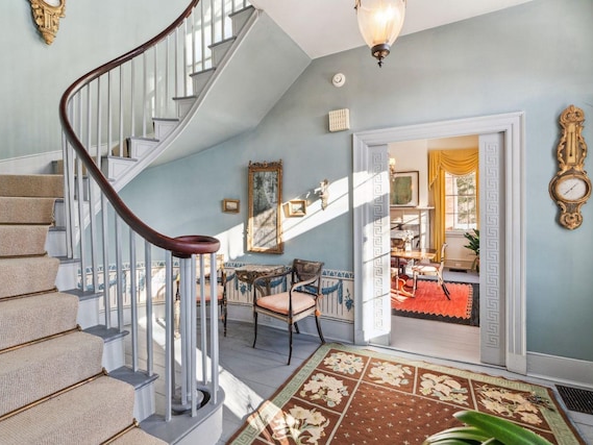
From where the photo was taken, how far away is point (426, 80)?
8.99 ft

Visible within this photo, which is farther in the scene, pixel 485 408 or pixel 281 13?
pixel 281 13

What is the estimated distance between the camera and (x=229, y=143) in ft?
12.8

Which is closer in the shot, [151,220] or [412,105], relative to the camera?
[412,105]

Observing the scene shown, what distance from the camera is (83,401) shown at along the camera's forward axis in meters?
1.29

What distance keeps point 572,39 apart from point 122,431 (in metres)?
3.96

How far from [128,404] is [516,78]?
11.6 feet

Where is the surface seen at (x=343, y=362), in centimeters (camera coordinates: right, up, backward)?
(45, -132, -271)

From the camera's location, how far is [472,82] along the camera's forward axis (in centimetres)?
255

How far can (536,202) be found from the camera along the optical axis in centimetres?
235

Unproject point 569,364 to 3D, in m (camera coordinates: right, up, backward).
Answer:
(2.24, -1.16, -2.27)

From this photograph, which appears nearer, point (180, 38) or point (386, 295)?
point (386, 295)

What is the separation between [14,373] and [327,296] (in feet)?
8.44

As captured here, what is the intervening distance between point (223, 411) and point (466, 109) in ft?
10.6

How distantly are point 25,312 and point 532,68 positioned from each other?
3835mm

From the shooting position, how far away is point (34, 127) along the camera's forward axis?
2991 millimetres

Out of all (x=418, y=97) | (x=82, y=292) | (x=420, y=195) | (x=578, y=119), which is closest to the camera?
(x=82, y=292)

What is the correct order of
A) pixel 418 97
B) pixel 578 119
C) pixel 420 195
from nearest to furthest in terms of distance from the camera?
pixel 578 119, pixel 418 97, pixel 420 195

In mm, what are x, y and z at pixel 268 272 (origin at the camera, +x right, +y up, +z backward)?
(-305, -556, -3198)

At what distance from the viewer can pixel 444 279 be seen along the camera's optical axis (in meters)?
5.76

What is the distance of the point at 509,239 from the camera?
2.43m

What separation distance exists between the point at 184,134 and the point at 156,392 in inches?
94.4

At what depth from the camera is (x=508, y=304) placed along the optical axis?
96.3 inches
